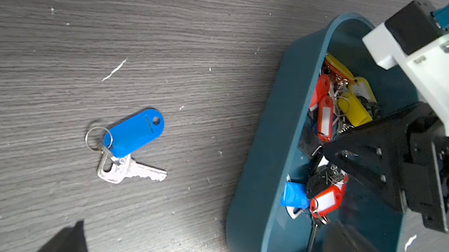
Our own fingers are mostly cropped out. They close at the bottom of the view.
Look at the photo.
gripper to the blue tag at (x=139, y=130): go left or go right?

Left

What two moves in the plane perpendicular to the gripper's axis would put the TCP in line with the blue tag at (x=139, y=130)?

Left by 4.6 centimetres, down by 3.7 centimetres

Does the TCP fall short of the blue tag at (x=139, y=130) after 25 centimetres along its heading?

No

